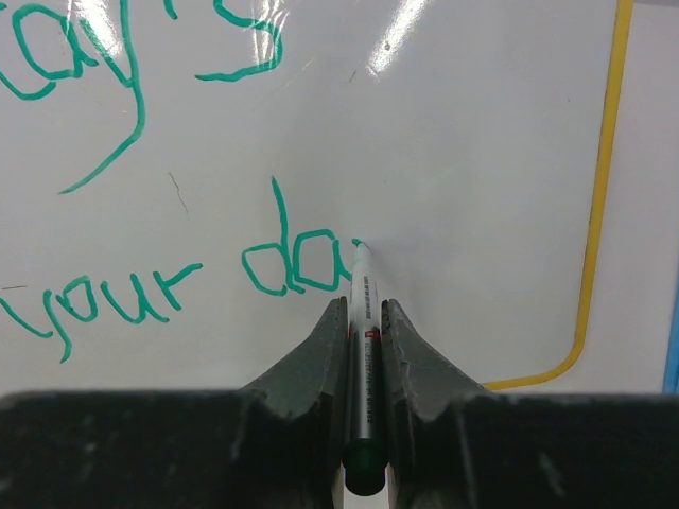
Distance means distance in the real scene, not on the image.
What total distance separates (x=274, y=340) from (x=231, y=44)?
140 mm

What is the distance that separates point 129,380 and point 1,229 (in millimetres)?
94

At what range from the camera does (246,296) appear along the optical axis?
0.229m

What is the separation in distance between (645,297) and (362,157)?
9.58 inches

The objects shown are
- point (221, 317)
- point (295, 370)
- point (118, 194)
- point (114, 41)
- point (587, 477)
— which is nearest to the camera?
point (587, 477)

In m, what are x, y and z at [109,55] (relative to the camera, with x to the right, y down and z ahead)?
(-0.087, -0.075, 0.179)

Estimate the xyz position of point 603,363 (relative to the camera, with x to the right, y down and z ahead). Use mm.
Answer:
(174, 72, 289)

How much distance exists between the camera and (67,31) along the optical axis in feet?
0.572

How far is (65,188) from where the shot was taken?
0.203 meters

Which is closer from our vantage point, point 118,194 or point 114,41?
point 114,41

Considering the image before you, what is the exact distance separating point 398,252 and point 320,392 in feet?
0.491

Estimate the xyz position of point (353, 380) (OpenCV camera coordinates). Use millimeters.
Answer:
(4, 29, 106)

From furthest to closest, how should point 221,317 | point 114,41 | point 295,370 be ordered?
point 221,317 → point 114,41 → point 295,370

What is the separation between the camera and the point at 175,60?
0.180 metres

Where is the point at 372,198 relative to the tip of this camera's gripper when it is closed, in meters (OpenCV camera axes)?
(0.007, -0.043, 0.059)

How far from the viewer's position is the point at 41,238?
0.700 ft

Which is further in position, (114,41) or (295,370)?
(114,41)

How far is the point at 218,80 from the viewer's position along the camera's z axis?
0.184 m

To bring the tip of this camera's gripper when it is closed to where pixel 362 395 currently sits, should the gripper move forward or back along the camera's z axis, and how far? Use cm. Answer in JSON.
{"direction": "back", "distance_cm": 5.0}

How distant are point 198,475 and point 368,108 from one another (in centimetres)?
17.8

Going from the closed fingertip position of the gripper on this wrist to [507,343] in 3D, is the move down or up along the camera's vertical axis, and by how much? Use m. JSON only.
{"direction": "down", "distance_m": 0.032}

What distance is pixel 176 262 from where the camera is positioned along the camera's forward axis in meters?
0.220

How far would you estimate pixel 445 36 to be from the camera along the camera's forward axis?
0.178 m

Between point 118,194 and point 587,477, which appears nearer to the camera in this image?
point 587,477

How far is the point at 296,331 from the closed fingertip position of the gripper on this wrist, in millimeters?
97

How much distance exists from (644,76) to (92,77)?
444 millimetres

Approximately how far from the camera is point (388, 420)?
0.295ft
